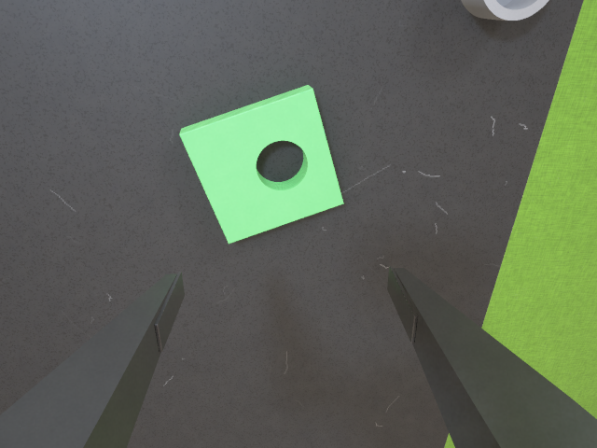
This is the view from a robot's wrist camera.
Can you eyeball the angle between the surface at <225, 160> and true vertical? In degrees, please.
90
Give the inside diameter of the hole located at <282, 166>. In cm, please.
2.9
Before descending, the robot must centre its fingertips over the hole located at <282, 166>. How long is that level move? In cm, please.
1.3
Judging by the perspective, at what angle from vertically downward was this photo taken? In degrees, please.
29
